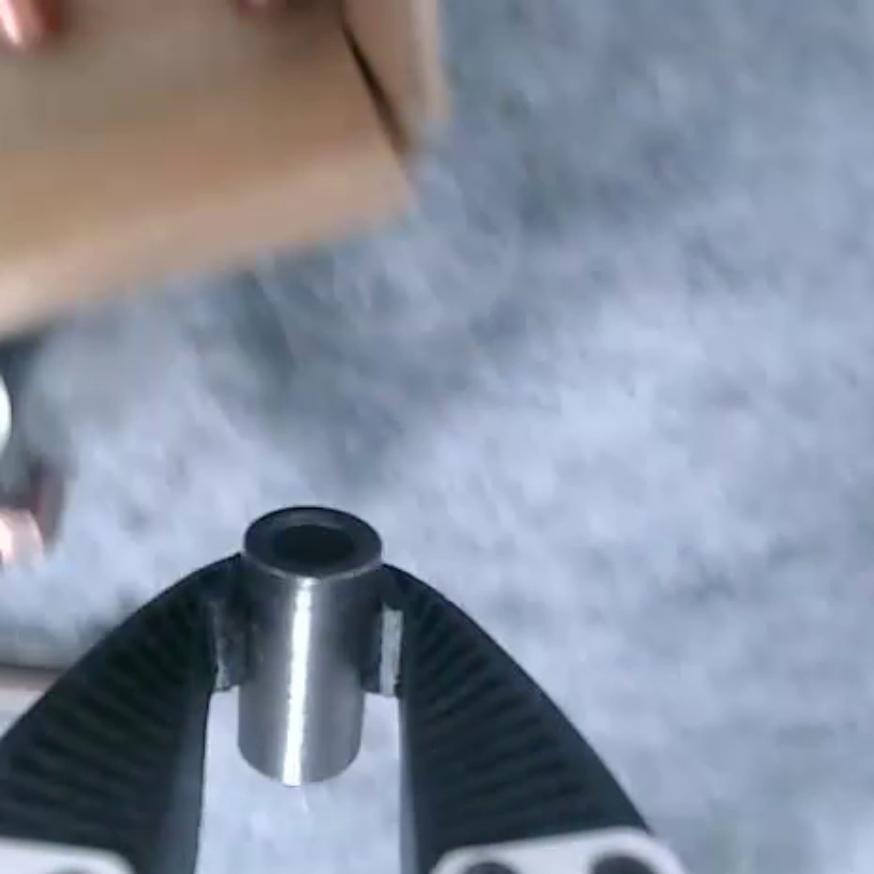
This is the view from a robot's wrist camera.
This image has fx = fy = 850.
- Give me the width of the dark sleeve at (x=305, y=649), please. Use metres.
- about 0.025 metres
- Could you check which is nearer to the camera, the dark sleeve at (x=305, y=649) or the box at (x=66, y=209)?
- the box
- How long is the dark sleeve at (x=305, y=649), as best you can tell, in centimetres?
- about 3.9 centimetres
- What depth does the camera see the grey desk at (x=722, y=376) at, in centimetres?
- about 13.5 centimetres
